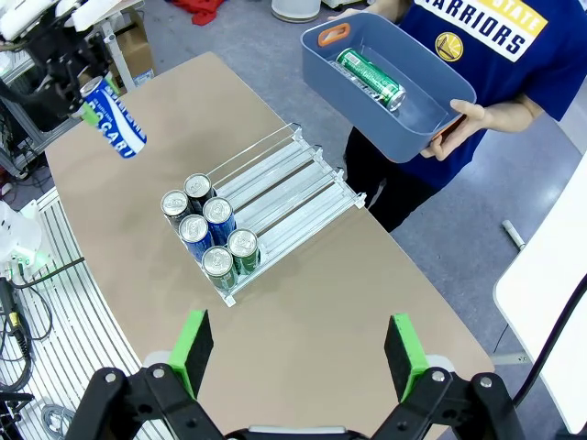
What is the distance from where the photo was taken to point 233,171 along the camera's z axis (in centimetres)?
75.6

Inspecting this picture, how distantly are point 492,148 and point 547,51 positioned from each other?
6.267 feet

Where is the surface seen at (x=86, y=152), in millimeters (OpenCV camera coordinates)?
(-555, -202, 751)

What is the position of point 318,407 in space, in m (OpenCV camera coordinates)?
(0.050, 0.352, 0.579)

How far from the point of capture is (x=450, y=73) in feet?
1.645

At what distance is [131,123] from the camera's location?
428mm

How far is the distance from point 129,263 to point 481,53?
0.841 meters

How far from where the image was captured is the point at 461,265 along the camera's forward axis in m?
1.705

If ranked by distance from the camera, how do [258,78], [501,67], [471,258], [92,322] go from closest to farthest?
1. [501,67]
2. [92,322]
3. [471,258]
4. [258,78]

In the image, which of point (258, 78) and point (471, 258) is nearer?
point (471, 258)

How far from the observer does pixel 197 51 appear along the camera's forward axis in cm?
207.9

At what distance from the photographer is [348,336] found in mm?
636

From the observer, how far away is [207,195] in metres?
0.604

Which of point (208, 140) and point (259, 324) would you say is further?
point (208, 140)

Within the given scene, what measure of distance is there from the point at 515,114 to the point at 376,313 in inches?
19.74

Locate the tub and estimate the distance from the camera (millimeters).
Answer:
(362, 114), 515 millimeters

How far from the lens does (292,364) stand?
608mm

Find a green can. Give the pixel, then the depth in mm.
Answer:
(369,77), 523 mm

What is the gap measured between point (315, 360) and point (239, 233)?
0.961 feet
